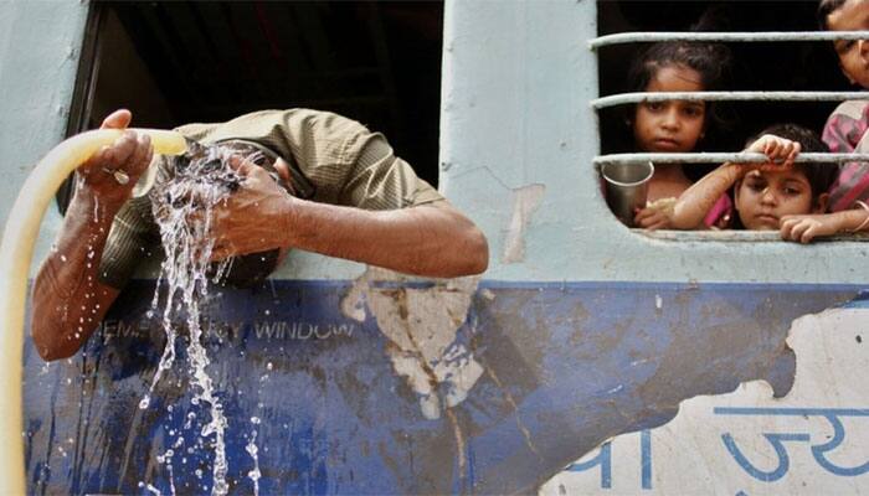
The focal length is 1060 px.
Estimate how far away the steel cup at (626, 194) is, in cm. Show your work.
Edge pixels: (629, 161), (629, 227)
Real size ≈ 14.2 cm
Apparent size = 227 - 161 = 66 px
Depth = focal length × real size / apparent size = 1060 × 14.2 / 66 = 228.1 cm
